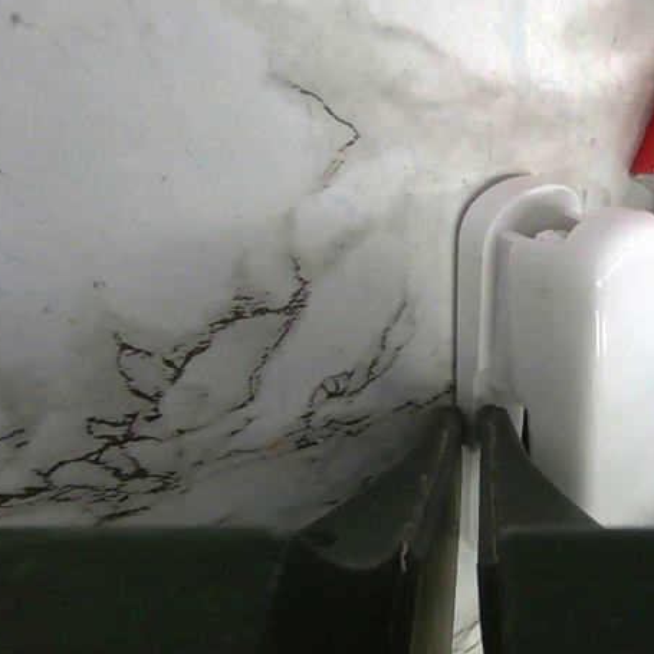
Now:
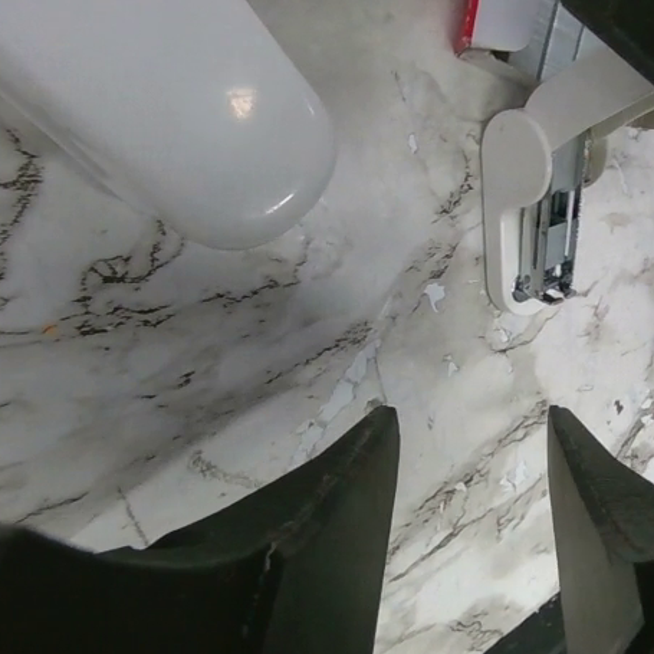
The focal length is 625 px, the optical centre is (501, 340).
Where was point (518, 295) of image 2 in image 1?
hidden
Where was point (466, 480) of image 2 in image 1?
hidden
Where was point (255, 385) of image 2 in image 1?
hidden
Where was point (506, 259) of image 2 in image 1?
hidden
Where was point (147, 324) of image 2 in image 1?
[349, 434]
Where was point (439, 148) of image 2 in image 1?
hidden
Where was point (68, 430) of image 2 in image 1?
hidden
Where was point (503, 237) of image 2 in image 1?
hidden
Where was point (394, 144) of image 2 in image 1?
hidden
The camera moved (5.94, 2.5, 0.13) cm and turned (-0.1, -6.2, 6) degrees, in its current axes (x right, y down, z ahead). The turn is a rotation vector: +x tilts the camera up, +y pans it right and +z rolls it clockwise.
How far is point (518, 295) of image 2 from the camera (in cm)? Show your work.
Same point in image 1: hidden, so can't triangulate
Depth by eye: about 19.7 cm
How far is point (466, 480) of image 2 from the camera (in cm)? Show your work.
Same point in image 1: hidden, so can't triangulate
Depth by eye: about 22.4 cm
